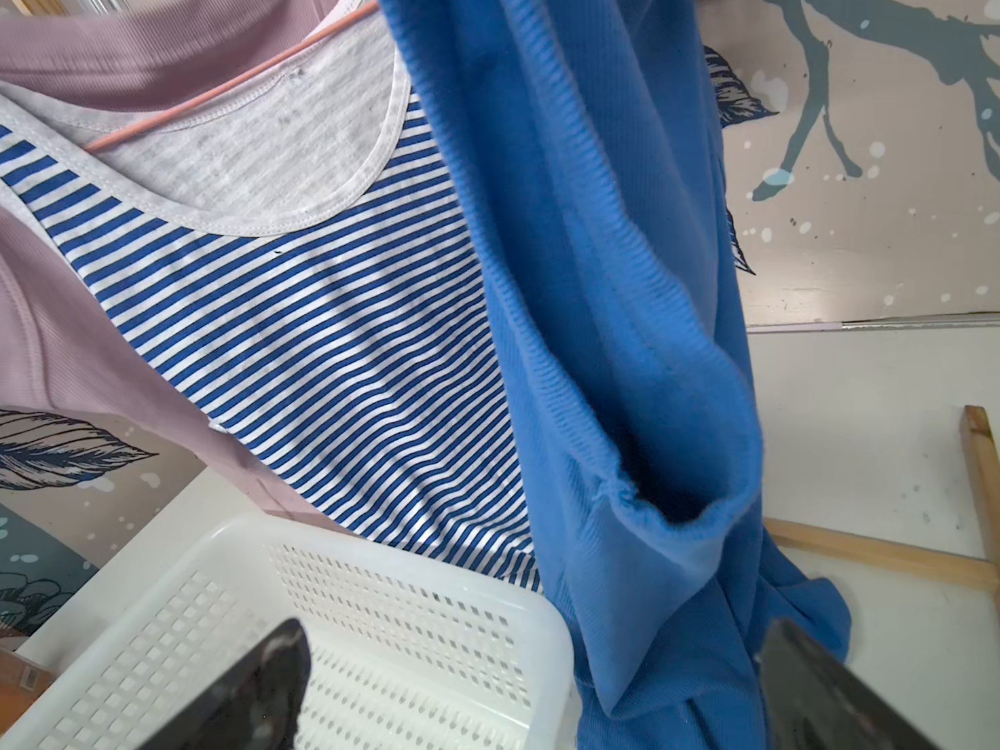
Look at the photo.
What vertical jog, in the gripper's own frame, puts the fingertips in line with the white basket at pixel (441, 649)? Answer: 21.7 centimeters down
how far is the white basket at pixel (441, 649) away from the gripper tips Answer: 27.1 centimeters
